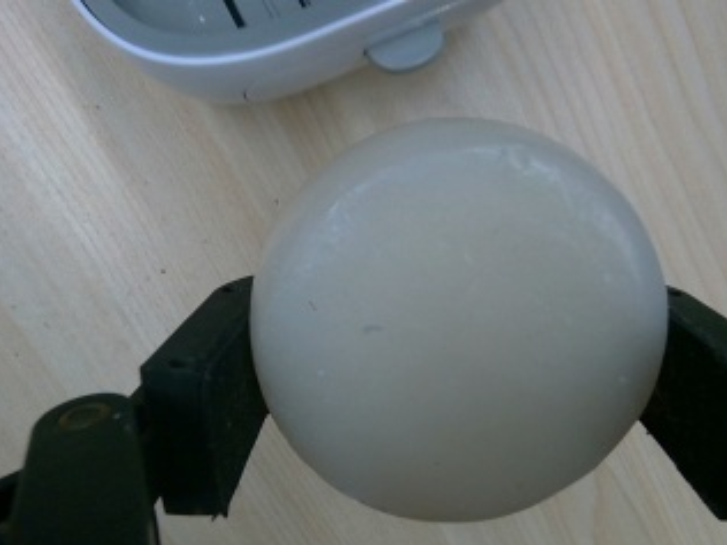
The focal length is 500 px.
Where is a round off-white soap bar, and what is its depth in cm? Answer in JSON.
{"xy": [458, 306], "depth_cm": 7.2}
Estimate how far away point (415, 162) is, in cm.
6.8
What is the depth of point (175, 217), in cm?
15.8
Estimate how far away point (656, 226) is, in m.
0.20
